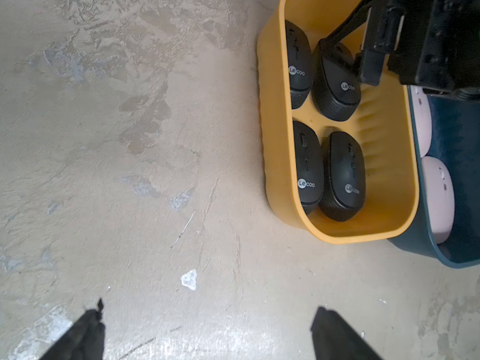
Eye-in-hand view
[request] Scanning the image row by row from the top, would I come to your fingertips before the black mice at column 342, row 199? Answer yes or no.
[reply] No
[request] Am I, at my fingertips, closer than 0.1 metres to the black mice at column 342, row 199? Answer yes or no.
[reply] No
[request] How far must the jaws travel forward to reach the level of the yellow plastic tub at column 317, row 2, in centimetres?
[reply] 29.0 centimetres
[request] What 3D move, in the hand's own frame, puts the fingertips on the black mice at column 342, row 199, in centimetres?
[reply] Right by 13.3 centimetres, down by 7.4 centimetres, forward by 18.4 centimetres
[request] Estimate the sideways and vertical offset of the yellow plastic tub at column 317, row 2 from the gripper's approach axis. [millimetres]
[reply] Right by 113 millimetres, up by 100 millimetres
